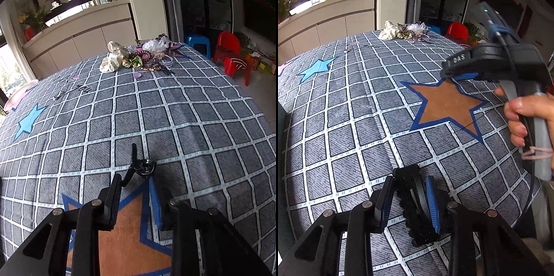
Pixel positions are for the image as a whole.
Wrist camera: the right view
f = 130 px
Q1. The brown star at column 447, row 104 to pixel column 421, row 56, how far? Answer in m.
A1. approx. 0.179 m

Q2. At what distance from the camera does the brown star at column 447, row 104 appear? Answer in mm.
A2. approx. 197 mm

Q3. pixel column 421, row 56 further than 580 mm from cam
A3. no

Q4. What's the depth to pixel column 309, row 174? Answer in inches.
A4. approx. 4.5 in

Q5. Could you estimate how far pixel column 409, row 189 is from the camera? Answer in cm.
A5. approx. 11.5 cm

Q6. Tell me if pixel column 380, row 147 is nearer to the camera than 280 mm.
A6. yes

